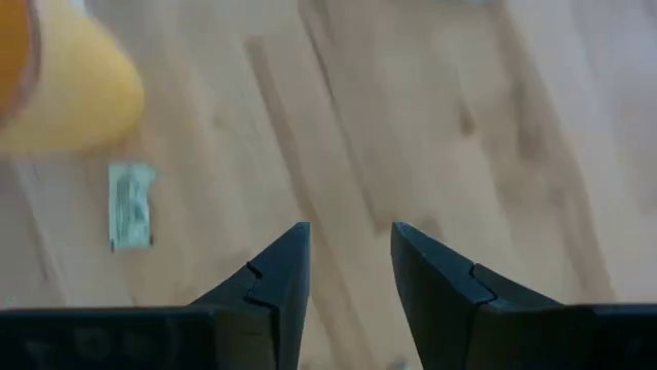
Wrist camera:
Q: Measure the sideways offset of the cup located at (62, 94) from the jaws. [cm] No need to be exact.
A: left by 12 cm
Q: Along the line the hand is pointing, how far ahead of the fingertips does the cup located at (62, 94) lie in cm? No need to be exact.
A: 5 cm
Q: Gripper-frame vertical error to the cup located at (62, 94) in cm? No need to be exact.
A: up by 4 cm
